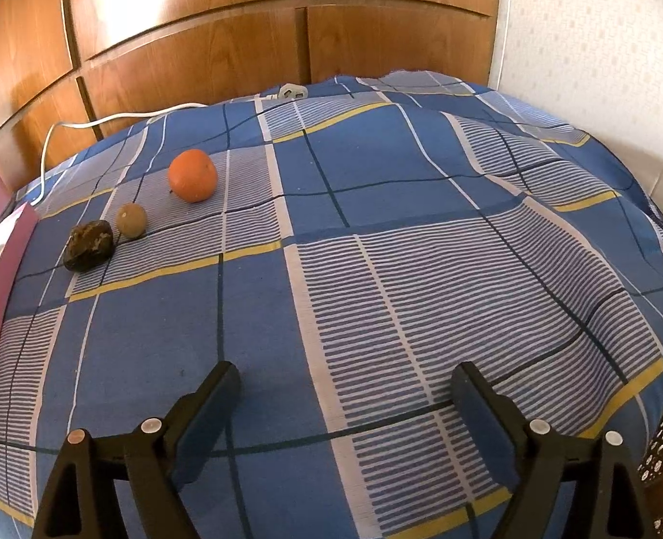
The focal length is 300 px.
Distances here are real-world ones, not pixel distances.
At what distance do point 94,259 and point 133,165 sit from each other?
17.0 cm

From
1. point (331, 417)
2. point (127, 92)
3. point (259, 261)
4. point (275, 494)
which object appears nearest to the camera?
point (275, 494)

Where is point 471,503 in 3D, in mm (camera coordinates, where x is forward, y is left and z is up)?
(72, -49, -82)

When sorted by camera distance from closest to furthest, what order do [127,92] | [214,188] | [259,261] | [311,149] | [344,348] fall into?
[344,348], [259,261], [214,188], [311,149], [127,92]

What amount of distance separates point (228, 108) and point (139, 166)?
122mm

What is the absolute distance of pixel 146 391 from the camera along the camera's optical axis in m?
0.108

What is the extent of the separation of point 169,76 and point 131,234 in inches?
13.97

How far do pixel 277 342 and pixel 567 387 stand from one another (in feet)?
0.437

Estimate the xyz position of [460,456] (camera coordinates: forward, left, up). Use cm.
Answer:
(8.4, -4.6, -6.7)

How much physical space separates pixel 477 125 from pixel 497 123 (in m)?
0.134

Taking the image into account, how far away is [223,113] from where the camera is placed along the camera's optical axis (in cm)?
29.4

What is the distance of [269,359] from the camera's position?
11.9 centimetres

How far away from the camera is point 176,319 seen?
136mm

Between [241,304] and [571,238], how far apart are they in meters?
0.191

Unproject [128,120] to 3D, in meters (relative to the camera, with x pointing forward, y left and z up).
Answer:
(0.362, 0.338, 0.248)

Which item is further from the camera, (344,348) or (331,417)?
(344,348)

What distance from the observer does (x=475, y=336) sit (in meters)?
0.119

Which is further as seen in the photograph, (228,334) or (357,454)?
(228,334)

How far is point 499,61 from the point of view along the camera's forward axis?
42.7cm

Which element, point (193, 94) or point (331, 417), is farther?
point (193, 94)

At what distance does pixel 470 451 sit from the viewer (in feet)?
0.278

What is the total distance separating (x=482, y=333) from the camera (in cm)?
12.0

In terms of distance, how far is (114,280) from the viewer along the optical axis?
0.516 ft
